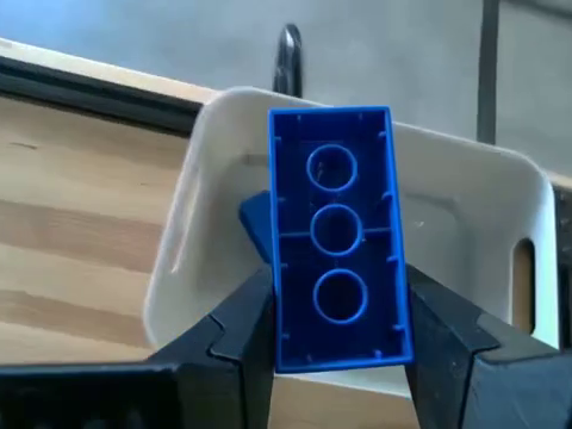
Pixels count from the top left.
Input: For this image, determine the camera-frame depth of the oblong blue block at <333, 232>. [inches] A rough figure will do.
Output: 4 in.
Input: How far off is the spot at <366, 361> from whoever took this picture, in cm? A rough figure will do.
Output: 8 cm.
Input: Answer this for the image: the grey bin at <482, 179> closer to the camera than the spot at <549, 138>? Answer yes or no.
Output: Yes.
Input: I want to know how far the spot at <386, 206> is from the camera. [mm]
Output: 96 mm.
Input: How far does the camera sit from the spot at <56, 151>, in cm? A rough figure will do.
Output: 26 cm.
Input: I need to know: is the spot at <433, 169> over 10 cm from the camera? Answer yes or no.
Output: Yes.
